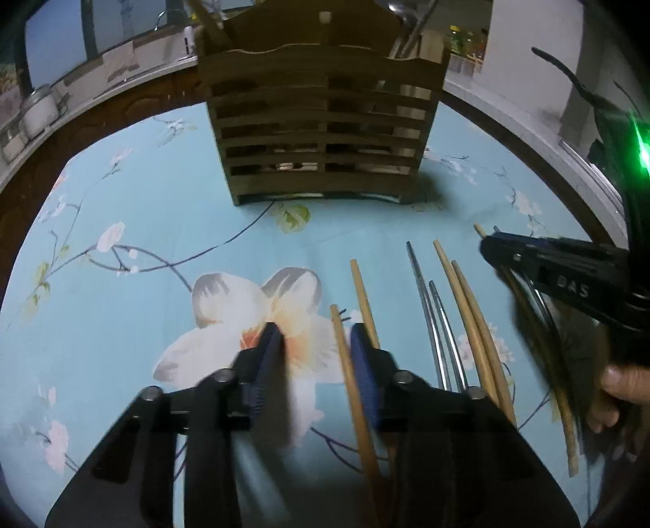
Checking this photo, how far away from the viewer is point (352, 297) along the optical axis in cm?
14.0

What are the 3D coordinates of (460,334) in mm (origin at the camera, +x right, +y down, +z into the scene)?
(87, 40, 126)

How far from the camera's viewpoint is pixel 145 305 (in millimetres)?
132

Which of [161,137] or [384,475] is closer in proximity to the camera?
[384,475]

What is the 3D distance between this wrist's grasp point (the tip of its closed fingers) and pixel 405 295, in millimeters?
59

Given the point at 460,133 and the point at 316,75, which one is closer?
the point at 316,75

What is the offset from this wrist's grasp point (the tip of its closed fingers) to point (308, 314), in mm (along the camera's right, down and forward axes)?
(-2, -9, 4)

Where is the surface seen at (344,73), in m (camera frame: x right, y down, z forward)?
(0.018, -0.109, 0.109)

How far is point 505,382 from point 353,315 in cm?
10.6

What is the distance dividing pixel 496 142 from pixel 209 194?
0.454 m

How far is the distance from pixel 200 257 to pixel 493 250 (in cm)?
20.8

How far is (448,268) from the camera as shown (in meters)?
0.153

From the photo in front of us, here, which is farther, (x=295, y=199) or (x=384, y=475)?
(x=295, y=199)

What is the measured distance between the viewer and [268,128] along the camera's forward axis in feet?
0.458

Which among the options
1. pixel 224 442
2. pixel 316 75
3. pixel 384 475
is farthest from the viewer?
pixel 316 75

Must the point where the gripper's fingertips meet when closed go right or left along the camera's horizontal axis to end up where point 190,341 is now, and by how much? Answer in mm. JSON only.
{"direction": "left", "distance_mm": 67}

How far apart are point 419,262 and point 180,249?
16.3 centimetres

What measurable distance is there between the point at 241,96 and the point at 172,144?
205mm

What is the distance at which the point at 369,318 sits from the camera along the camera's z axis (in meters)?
0.132

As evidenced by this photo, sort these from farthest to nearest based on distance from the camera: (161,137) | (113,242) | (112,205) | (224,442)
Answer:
(161,137)
(112,205)
(113,242)
(224,442)

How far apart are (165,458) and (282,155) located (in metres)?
0.169

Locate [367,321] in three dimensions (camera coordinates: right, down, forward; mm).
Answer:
(29, 29, 131)

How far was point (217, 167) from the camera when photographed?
8.59 inches

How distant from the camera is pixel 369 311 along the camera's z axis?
0.135m

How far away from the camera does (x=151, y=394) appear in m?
0.064

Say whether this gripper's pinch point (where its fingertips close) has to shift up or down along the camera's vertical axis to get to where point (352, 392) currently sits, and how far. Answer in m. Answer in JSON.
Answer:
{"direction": "down", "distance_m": 0.026}

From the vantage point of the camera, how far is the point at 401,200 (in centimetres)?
19.2
